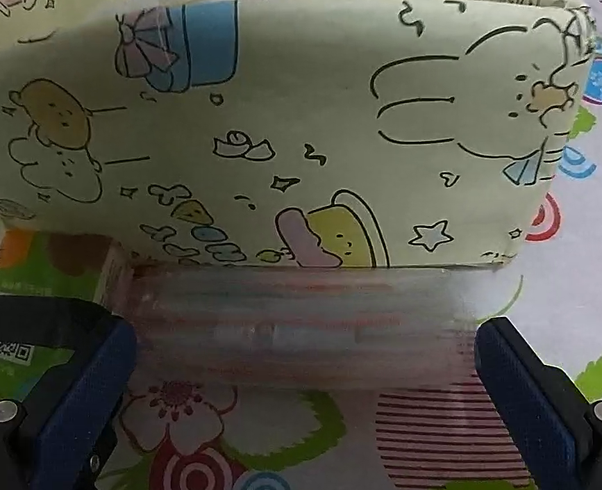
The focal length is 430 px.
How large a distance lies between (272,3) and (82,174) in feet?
0.24

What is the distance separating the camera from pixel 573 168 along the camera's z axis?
172mm

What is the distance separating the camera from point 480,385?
122mm

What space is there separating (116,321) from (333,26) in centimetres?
8.9

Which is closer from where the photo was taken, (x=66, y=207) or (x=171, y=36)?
(x=171, y=36)

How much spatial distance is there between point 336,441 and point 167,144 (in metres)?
0.10

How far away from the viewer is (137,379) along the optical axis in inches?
5.20

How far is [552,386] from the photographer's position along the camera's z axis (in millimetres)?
78

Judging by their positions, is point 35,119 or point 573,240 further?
point 573,240

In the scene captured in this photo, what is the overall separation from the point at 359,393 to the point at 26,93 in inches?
4.91

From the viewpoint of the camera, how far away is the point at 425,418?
11.9 centimetres

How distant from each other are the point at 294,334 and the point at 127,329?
0.178ft

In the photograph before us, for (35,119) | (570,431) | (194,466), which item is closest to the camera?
(570,431)

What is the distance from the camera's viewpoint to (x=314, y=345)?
0.14 metres

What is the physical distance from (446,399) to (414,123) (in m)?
0.08

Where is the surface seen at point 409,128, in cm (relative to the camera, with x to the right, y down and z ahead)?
(2.5, -2.7, 9.5)

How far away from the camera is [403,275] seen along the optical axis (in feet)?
0.48

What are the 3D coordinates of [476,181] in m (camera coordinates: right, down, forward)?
(0.047, -0.017, 0.108)

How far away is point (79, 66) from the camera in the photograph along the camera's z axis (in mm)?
79

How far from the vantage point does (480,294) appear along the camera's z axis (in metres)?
0.14

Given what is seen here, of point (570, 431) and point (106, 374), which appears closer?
point (570, 431)

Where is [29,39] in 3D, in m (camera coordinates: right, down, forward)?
(-0.064, -0.046, 0.076)

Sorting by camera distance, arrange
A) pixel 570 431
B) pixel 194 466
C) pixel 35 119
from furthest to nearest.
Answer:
pixel 194 466
pixel 35 119
pixel 570 431
